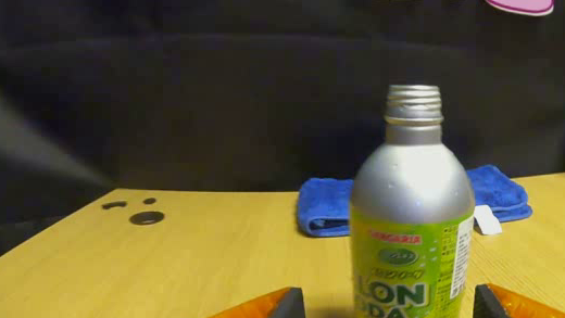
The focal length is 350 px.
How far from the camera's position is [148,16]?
0.450 m

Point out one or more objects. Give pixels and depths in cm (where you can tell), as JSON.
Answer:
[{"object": "table", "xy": [150, 280], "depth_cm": 30.9}, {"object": "water bottle", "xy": [411, 247]}]

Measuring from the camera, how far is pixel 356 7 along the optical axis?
1.415 ft

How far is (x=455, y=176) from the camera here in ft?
0.444

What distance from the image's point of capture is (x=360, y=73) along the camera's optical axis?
0.471m

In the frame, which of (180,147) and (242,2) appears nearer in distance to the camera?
(242,2)

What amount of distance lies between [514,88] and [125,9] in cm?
64.4

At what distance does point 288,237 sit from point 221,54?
286mm

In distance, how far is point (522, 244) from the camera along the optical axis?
30.1cm

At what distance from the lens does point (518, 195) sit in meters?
0.407

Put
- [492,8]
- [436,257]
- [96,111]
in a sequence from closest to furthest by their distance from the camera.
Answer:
[436,257] → [492,8] → [96,111]

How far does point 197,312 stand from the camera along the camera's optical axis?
25.9 cm

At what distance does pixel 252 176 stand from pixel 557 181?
54.7cm

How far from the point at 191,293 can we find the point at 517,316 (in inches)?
10.38

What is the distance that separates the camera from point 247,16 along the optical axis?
0.443 meters

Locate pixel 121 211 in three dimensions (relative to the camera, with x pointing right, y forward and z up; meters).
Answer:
(-0.255, 0.494, -0.091)

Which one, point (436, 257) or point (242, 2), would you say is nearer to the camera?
point (436, 257)

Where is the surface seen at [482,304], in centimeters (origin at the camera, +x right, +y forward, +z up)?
(7.4, 11.3, -6.9)
